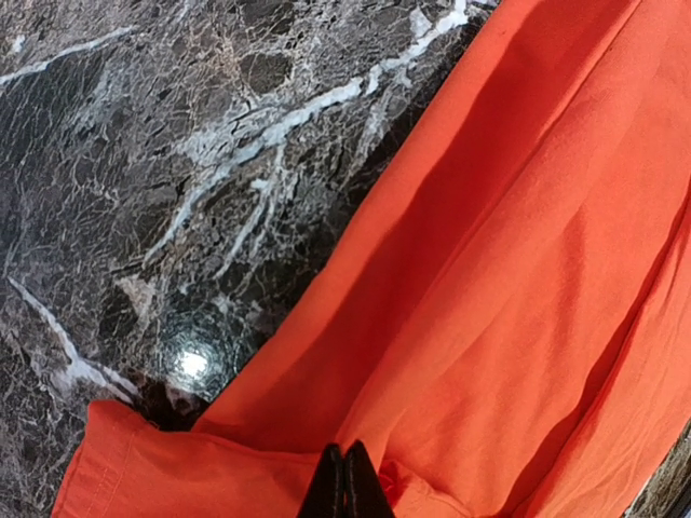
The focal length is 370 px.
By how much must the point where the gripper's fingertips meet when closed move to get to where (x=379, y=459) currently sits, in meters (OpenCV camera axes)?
(0.012, 0.011, 0.017)

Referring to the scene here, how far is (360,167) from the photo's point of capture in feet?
0.38

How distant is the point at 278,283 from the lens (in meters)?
0.12

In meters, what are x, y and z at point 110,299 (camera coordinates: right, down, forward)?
(-0.077, 0.013, 0.110)

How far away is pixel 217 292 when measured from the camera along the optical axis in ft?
0.37

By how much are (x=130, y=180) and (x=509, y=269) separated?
0.13 metres

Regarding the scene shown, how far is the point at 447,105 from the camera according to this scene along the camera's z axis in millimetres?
113

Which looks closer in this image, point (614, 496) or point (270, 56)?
point (270, 56)

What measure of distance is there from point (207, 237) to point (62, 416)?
9.7 cm

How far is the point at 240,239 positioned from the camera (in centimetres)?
11.4

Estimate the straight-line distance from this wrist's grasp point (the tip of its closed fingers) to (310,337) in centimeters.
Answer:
3.8

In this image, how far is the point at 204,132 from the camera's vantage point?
0.362 feet

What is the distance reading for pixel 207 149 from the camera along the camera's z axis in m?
0.11

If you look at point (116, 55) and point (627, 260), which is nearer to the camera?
point (116, 55)

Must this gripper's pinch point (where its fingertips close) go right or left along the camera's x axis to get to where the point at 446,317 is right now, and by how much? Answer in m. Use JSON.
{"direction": "right", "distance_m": 0.031}

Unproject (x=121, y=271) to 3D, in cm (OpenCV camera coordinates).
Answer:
(-7.2, 0.4, 11.0)

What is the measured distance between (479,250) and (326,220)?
49 mm

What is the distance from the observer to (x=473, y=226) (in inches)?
4.47

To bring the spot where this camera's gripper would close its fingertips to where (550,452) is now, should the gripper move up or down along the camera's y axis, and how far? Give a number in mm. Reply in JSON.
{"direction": "down", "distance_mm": 29}

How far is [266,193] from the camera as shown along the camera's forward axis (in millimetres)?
114

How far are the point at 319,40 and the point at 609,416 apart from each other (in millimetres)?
194

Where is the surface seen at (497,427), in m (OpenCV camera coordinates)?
(0.062, 0.064, 0.123)

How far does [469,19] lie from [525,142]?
0.06 metres

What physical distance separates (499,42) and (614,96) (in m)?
0.06
